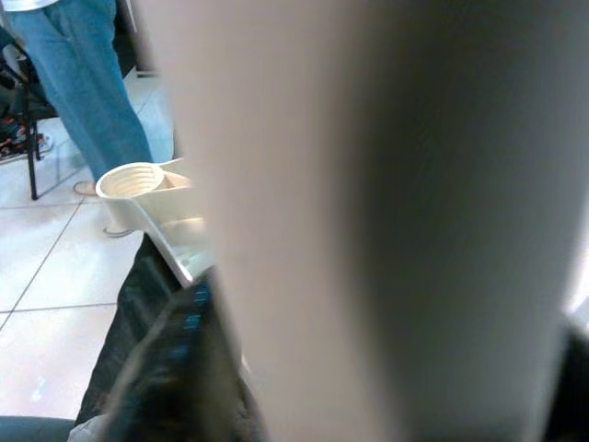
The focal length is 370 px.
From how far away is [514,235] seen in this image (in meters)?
0.04

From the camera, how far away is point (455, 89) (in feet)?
0.12

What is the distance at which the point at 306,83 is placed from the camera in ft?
0.13

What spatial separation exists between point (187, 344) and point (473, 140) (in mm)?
58

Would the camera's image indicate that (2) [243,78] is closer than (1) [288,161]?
No

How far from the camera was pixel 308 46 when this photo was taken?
37 mm

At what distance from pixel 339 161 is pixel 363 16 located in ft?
0.05

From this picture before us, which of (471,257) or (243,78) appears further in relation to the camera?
(243,78)

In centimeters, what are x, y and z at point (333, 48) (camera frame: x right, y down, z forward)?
(0.4, -1.6, 3.6)

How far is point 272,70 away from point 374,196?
17mm

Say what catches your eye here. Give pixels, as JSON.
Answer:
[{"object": "open corner socket", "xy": [134, 181]}]

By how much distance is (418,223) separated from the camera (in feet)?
0.14

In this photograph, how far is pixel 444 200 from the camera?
4.0 centimetres

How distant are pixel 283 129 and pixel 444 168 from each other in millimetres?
18

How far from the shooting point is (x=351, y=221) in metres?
0.04

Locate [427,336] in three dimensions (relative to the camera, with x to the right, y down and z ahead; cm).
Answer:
(1.7, 1.5, 4.7)

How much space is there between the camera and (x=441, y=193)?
4.0cm
